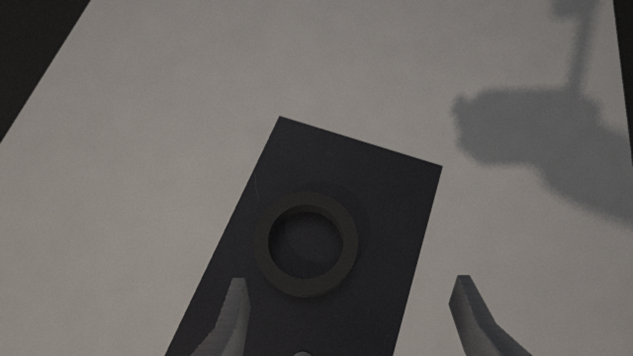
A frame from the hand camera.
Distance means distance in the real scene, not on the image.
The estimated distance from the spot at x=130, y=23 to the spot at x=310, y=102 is 0.29 meters.
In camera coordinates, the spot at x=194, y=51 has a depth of 0.51 meters.
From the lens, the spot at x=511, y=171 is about 0.43 meters away.
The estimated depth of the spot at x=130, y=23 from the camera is 0.53 meters.
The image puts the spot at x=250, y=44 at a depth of 0.51 meters.
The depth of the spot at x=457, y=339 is 0.36 meters.
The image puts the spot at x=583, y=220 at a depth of 0.40 meters.
